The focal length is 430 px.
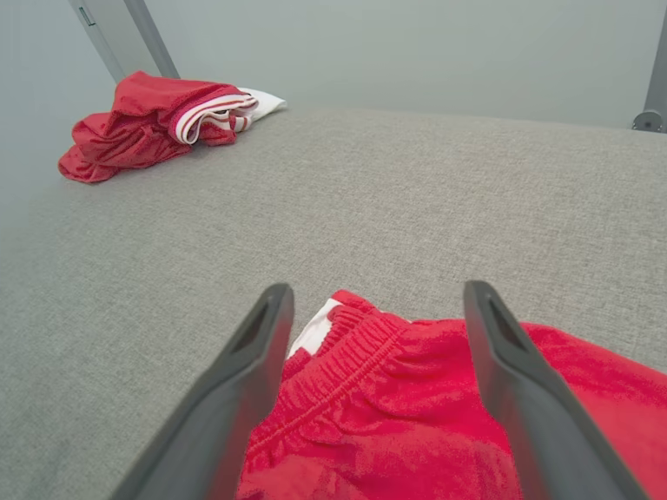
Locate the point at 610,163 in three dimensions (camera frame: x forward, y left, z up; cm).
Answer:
(28.6, -19.4, 6.1)

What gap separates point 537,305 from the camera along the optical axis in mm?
209

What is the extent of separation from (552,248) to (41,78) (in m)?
0.97

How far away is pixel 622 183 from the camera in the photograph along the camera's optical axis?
265 mm

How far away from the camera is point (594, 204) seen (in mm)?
254

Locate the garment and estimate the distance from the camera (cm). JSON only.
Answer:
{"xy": [398, 436], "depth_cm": 15.4}

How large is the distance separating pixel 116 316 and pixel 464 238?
0.23m

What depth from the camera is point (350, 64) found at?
76.5cm

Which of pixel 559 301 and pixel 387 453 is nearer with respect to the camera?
pixel 387 453

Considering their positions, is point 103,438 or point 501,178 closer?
point 103,438

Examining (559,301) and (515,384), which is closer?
(515,384)

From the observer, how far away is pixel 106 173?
458 mm

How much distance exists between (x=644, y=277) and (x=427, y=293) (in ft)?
0.36

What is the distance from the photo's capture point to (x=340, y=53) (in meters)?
0.76

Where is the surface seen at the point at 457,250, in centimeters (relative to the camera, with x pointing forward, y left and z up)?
(25.1, -7.4, 0.0)

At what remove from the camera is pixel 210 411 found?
7.0 cm

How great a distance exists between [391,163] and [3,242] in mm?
379

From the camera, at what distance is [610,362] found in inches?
5.86
